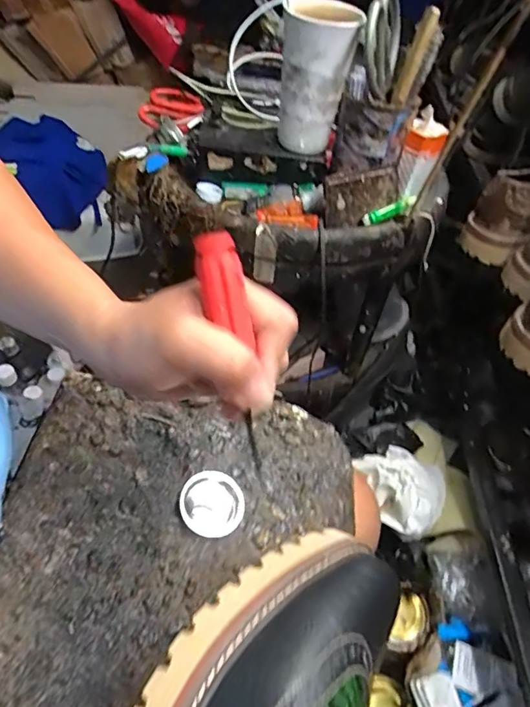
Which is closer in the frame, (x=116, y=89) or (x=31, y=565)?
(x=31, y=565)

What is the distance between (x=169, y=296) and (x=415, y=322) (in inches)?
34.74

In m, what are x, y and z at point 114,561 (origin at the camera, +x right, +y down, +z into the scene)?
(-0.099, 0.137, 0.315)

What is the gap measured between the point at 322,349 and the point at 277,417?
35.9 cm

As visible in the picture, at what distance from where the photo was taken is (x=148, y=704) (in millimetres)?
199

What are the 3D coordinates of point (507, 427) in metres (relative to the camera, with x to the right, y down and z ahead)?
(0.381, 0.116, 0.751)

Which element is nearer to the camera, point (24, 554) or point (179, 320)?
point (179, 320)

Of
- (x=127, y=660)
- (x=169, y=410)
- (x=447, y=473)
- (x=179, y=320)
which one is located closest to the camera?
(x=179, y=320)

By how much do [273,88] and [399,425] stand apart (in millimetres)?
818

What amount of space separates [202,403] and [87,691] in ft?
0.684

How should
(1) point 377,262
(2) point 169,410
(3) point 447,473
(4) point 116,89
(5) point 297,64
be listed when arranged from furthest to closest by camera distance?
(4) point 116,89 → (3) point 447,473 → (1) point 377,262 → (5) point 297,64 → (2) point 169,410

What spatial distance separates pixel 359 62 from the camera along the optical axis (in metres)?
0.522

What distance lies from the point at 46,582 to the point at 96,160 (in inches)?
48.45

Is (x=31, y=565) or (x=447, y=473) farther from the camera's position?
(x=447, y=473)

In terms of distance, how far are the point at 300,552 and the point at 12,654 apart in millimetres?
170

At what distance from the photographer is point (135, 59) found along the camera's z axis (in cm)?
132.0

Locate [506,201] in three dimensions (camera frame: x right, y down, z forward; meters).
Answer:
(0.279, -0.175, 0.553)

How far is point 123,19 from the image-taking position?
1.248 m

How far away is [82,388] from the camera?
0.382 m

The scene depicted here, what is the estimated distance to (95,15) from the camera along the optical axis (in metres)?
1.259

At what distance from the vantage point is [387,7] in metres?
0.510

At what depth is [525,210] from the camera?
555 mm

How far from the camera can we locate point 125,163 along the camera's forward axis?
1.956 feet
